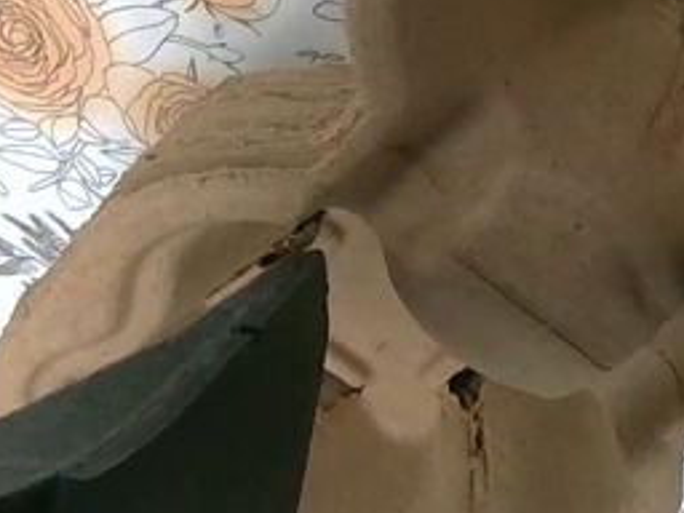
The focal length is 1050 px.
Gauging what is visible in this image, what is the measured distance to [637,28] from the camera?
0.493ft

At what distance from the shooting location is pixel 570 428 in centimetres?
18.0

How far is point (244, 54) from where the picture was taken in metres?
0.222

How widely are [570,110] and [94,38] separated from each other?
12.7 cm

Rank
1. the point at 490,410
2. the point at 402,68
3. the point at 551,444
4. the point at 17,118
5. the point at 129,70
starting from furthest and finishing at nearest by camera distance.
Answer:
the point at 17,118 > the point at 129,70 > the point at 490,410 > the point at 551,444 > the point at 402,68

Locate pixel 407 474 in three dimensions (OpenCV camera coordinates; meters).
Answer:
(0.014, 0.044, 0.221)

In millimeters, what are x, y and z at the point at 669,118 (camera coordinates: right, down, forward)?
(48, -20, 149)

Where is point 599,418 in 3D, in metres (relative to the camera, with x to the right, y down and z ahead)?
(0.041, 0.026, 0.167)

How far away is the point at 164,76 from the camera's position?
9.20 inches

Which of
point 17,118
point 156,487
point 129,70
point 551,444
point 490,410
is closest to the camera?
point 156,487

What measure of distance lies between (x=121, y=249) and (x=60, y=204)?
11.4 cm

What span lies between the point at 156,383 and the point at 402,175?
0.173 feet

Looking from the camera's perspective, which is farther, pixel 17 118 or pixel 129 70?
pixel 17 118

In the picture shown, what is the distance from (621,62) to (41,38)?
0.462 feet

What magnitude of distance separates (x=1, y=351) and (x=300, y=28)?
81 mm

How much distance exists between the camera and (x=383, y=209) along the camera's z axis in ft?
0.477

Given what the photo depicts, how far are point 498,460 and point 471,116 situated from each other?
0.270 feet

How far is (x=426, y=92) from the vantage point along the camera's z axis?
0.442ft

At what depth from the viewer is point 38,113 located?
9.98 inches

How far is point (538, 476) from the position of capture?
0.185 metres

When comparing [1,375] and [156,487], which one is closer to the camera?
[156,487]

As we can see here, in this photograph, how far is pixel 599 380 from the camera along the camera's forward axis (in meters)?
0.152

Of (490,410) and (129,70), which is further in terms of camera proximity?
(129,70)
